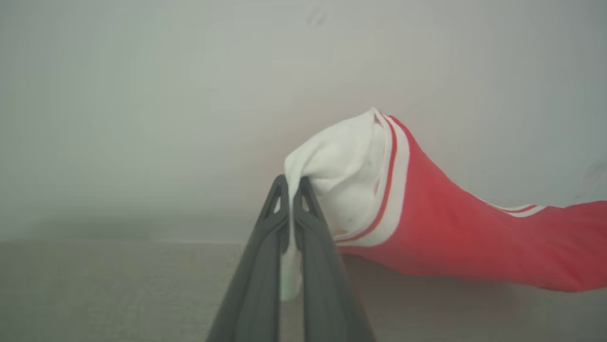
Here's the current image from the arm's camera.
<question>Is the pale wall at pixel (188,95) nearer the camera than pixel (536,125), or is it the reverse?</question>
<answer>pale wall at pixel (188,95)</answer>
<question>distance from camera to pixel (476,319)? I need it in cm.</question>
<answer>28</answer>
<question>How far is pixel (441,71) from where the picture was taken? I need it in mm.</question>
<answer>324</answer>
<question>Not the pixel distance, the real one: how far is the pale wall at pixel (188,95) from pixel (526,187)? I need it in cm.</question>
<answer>63</answer>
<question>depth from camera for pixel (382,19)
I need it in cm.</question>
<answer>28</answer>
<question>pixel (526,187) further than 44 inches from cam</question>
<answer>no</answer>
